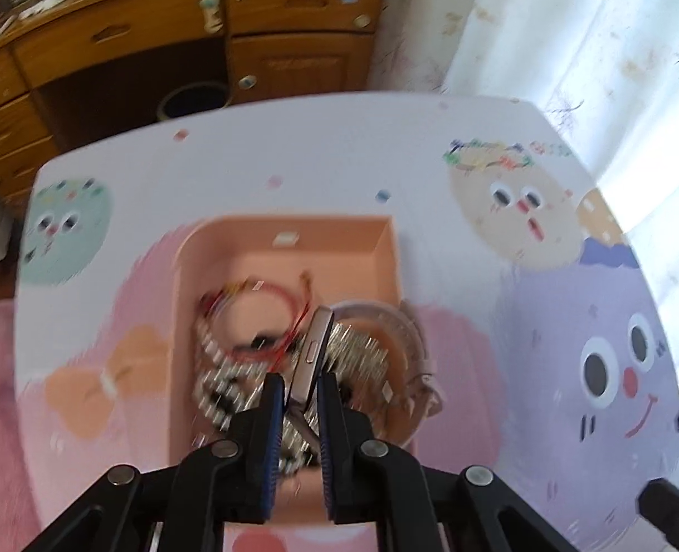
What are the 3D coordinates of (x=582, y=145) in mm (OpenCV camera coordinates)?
(350, -186, 373)

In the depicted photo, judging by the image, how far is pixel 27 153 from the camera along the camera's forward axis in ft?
2.003

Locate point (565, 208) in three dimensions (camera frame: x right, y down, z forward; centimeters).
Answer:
(26.1, -8.0, 32.9)

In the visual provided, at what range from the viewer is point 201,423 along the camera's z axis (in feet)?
0.582

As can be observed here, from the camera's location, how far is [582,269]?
0.295 m

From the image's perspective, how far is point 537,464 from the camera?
0.680 feet

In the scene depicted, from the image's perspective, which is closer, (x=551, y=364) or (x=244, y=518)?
(x=244, y=518)

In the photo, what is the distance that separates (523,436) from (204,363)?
0.237 metres

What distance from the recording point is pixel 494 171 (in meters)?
0.329

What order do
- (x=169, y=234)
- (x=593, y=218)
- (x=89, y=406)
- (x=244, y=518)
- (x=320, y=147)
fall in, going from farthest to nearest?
1. (x=593, y=218)
2. (x=320, y=147)
3. (x=169, y=234)
4. (x=89, y=406)
5. (x=244, y=518)

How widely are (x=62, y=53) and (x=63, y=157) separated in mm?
505

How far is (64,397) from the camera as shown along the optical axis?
17.7cm

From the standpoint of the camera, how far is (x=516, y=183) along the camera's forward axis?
0.328 metres

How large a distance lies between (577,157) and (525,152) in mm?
123

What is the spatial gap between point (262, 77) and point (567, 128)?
659 millimetres

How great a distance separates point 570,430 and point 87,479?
37.5cm

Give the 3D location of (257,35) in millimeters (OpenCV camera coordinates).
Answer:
(-164, -533, 608)

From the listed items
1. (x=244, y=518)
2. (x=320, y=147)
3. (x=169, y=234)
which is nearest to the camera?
(x=244, y=518)

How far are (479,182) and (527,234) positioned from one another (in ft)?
0.230

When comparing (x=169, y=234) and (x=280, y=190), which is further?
(x=280, y=190)

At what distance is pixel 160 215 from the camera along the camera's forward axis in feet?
0.821

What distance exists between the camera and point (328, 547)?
0.168 meters

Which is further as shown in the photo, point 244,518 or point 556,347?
point 556,347
